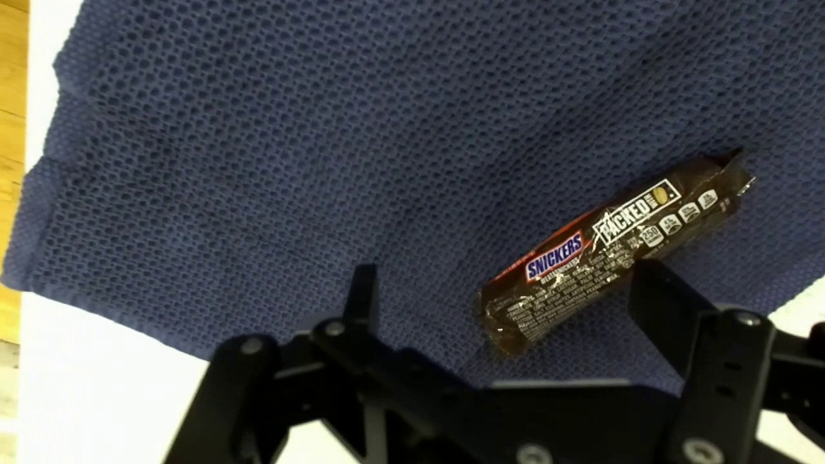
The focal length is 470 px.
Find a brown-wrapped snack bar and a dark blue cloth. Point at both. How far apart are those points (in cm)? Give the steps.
Brown-wrapped snack bar: at (634, 229), depth ≈ 20.3 cm
Dark blue cloth: at (296, 139), depth ≈ 20.6 cm
Gap across the image ≈ 15.1 cm
Depth gap = 20.6 − 20.3 = 0.3 cm
Distance = √(gap across the image² + depth gap²) = √(15.1² + 0.3²) = 15.1 cm
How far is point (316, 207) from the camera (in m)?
0.220
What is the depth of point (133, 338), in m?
0.256
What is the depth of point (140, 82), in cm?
19.0
